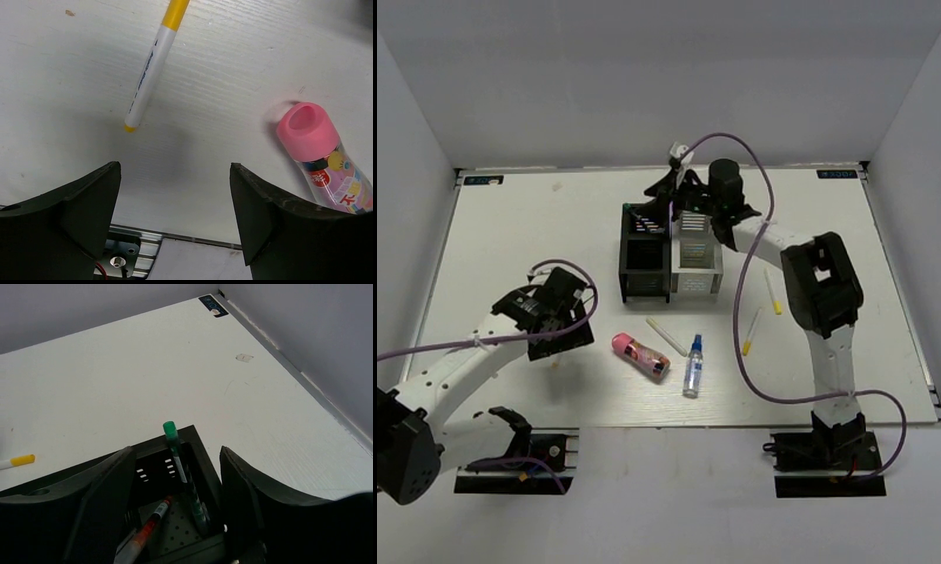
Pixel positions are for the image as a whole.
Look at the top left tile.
Measured sideways from the fingers, the position of the yellow-tipped pen at 152,64 is 1.9 cm to the left.
From where the picture was taken, the yellow-tipped pen at 152,64 is about 18.8 cm away.
